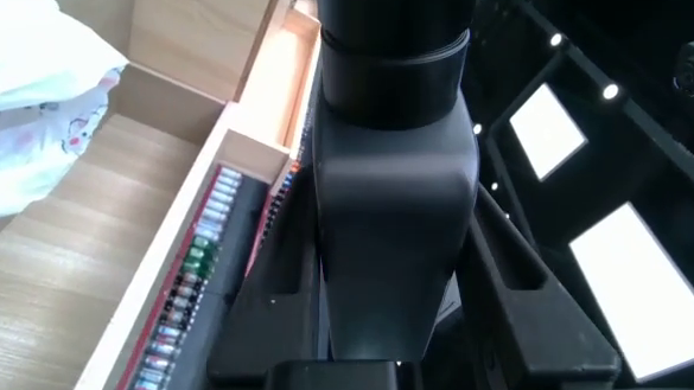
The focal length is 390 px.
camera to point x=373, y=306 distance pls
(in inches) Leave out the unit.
4.3
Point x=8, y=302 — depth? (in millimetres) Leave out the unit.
567
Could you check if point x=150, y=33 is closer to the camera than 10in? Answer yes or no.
no
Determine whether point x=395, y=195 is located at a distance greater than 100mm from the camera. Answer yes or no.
no
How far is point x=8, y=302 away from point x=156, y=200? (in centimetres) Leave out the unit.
29.9
